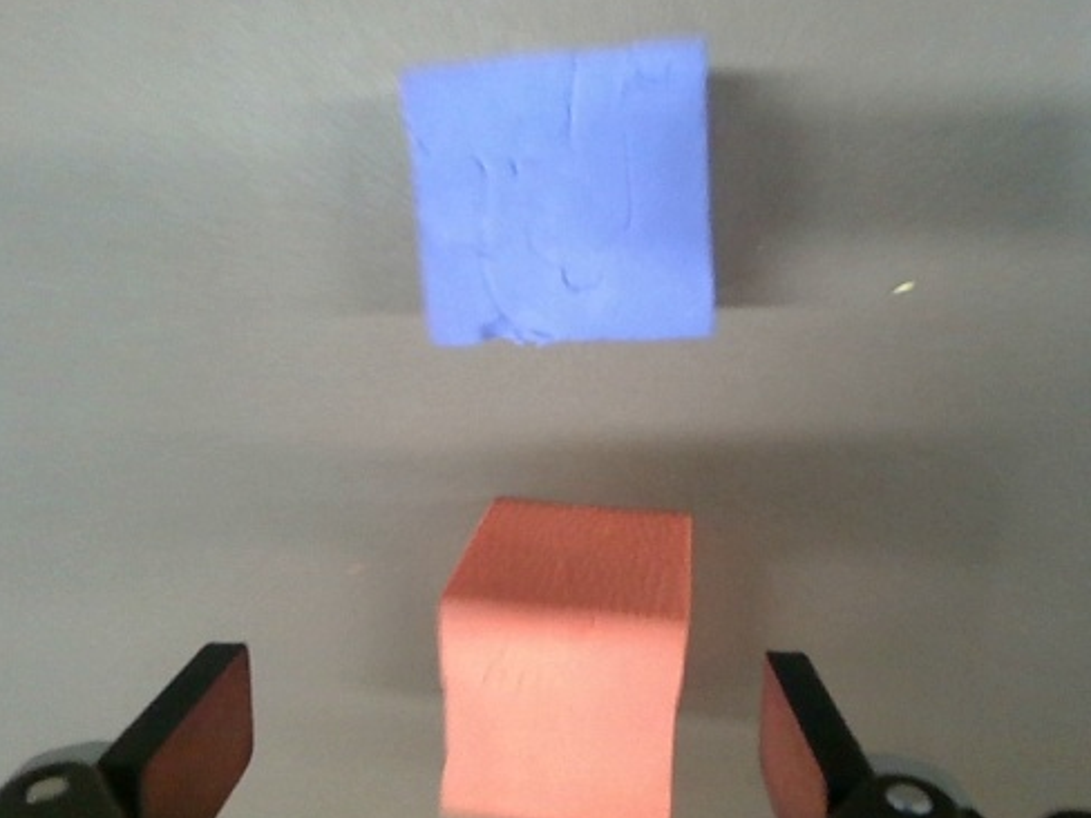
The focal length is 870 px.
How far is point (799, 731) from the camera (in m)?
0.125
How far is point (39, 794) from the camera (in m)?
0.102
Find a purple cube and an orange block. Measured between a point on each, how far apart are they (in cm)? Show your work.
Purple cube: pixel (560, 195), depth ≈ 18.0 cm
Orange block: pixel (566, 685), depth ≈ 21.0 cm
Difference across the image ≈ 11.3 cm
Depth difference = 21.0 - 18.0 = 3.0 cm
Total distance = sqrt(difference across the image^2 + depth difference^2) = sqrt(11.3^2 + 3.0^2) = 11.7 cm
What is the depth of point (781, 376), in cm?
24.3
